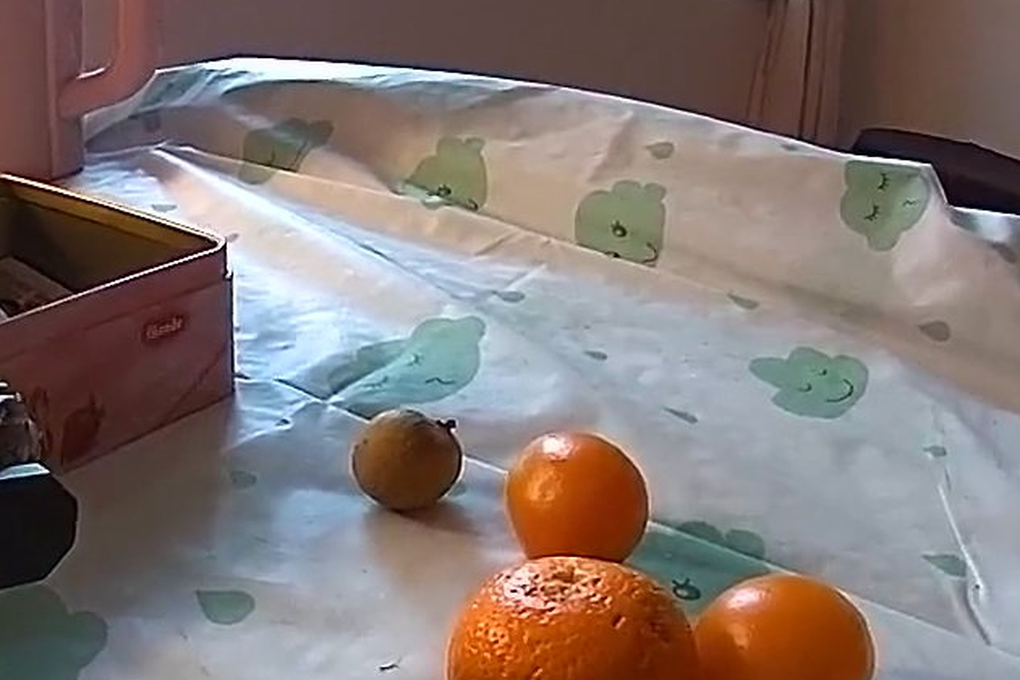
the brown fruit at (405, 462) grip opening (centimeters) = 3
